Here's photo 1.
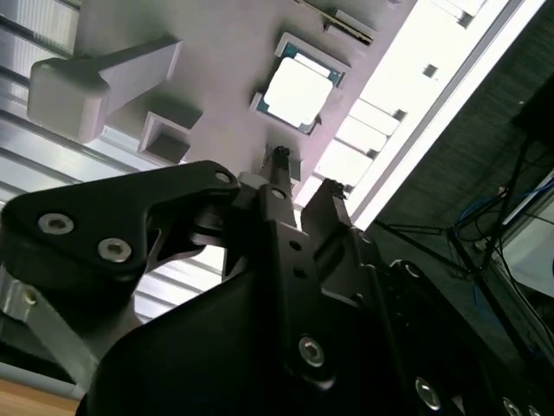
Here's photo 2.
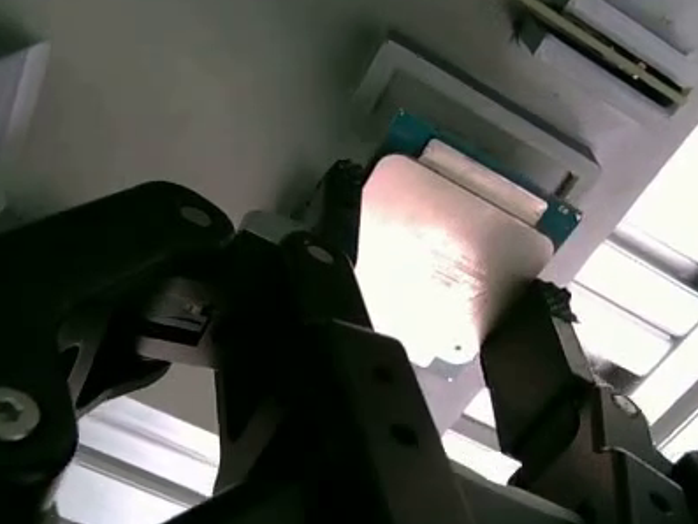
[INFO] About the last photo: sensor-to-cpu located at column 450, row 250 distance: 0.144 meters
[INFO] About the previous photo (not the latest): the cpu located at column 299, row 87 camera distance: 0.259 meters
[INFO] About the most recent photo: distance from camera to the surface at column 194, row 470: 0.241 meters
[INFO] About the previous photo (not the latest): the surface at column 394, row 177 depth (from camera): 0.318 meters
